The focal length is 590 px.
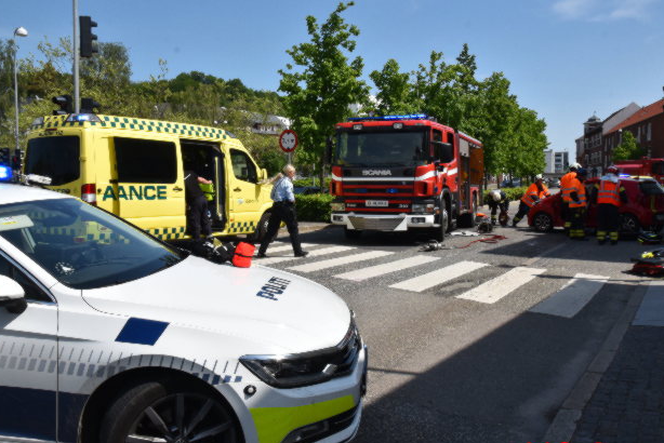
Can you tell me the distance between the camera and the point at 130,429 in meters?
2.66

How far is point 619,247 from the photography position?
44.1 ft

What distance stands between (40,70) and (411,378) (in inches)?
1082

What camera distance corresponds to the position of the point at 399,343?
5.75m

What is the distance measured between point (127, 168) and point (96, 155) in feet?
1.82

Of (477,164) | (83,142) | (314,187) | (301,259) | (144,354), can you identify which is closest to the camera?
(144,354)

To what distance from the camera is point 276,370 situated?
2.67m

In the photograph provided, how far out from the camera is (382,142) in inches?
528

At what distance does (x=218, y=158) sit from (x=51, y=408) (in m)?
9.09

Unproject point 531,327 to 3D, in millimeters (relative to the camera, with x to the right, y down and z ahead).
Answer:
(2169, 1157, 6454)

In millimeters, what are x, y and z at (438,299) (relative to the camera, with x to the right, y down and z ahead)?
(1392, 1023, 7755)

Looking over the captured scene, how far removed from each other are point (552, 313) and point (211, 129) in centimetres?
705

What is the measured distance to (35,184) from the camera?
505 centimetres

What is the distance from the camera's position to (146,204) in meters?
9.80

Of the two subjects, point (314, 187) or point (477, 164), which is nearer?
point (477, 164)

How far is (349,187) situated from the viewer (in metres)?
13.6

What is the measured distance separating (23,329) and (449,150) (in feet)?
38.7

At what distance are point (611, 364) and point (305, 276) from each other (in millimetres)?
5036

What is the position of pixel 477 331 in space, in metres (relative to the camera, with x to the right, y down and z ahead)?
(1.54, 1.16, 6.29)

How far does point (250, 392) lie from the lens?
2.61 meters

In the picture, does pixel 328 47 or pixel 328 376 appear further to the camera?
pixel 328 47

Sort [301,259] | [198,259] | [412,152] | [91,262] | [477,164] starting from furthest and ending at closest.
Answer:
[477,164] → [412,152] → [301,259] → [198,259] → [91,262]

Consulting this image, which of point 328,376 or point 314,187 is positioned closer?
point 328,376
